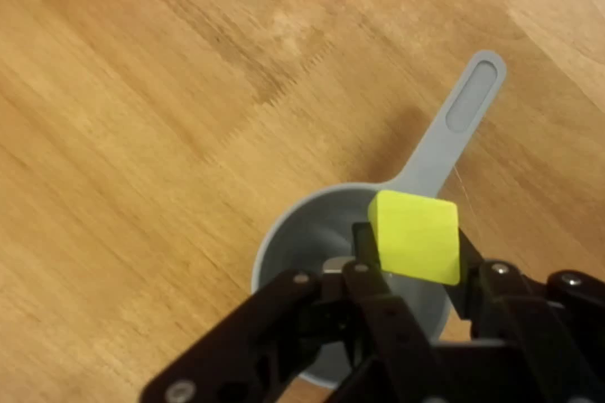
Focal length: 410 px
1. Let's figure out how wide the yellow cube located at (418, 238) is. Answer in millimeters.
About 32 millimeters.
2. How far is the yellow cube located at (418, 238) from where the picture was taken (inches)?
About 5.8 inches.
